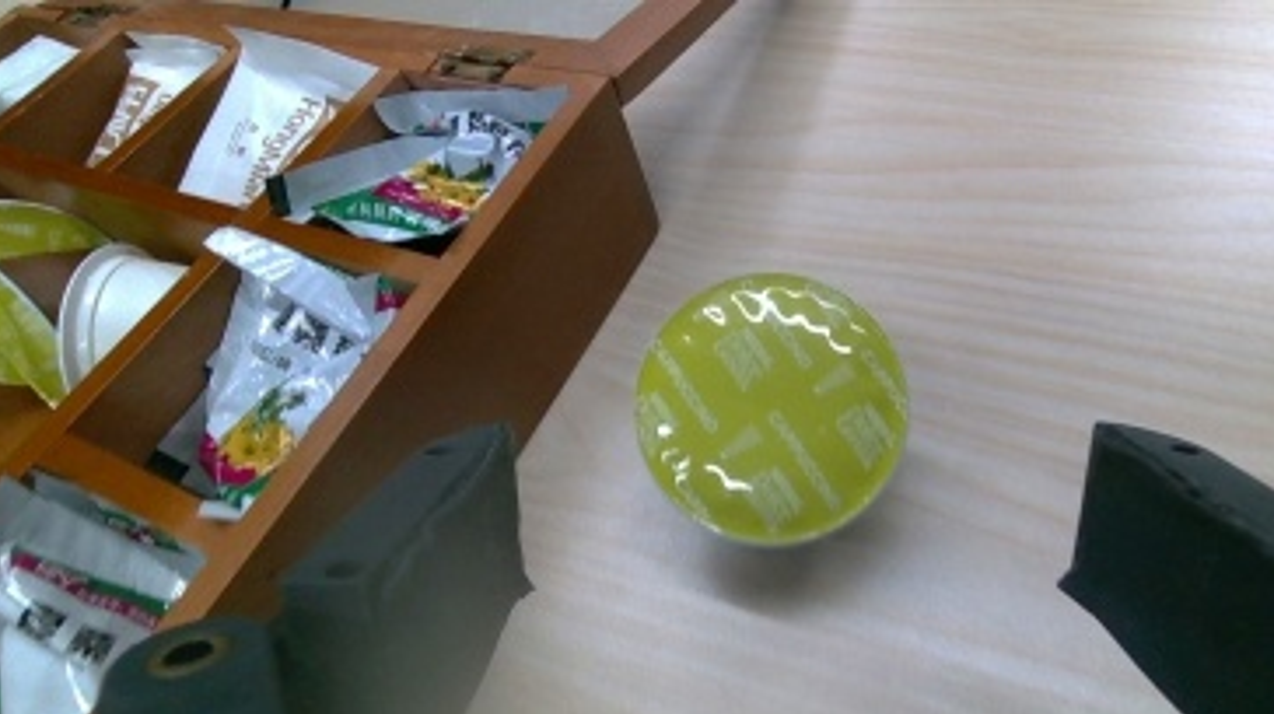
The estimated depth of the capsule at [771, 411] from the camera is 14.6 cm.
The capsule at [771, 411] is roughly 5.3 cm across.
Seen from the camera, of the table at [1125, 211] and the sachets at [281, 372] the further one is the table.
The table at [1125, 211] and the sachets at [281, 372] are 21.3 cm apart.
